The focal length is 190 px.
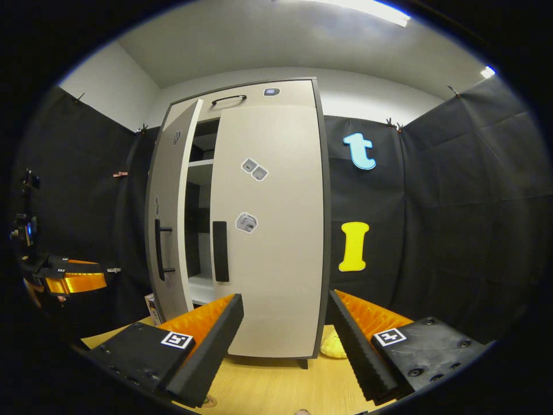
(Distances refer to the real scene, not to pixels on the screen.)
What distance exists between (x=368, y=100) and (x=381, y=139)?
522 mm

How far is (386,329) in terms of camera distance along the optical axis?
0.219 feet

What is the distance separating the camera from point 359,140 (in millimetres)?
1032

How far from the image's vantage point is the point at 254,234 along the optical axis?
0.39 m

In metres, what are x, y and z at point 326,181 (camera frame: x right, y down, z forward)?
(0.111, -0.066, 0.392)

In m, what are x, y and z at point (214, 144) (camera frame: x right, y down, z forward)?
(-0.258, -0.298, 0.697)

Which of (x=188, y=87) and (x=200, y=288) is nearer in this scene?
(x=200, y=288)

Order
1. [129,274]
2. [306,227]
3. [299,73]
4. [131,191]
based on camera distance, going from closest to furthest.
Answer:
[306,227]
[129,274]
[131,191]
[299,73]

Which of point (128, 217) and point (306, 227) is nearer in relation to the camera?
point (306, 227)

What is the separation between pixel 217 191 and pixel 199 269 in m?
0.52

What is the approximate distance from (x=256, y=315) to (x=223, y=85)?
1984mm

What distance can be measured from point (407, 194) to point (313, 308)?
3.365 ft

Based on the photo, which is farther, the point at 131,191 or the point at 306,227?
the point at 131,191

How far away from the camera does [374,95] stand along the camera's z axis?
1.19 metres

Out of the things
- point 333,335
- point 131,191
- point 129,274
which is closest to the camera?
point 333,335

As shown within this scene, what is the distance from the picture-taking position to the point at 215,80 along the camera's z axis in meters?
1.41

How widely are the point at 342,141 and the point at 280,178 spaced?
86.0 centimetres

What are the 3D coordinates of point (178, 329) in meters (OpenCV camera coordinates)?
(-0.059, 0.081, 0.075)

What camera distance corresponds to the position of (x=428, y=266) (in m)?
0.71

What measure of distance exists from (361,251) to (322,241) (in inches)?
29.43

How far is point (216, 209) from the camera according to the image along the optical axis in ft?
1.31

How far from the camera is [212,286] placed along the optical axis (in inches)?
23.45

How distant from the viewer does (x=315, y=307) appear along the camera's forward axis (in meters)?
0.36
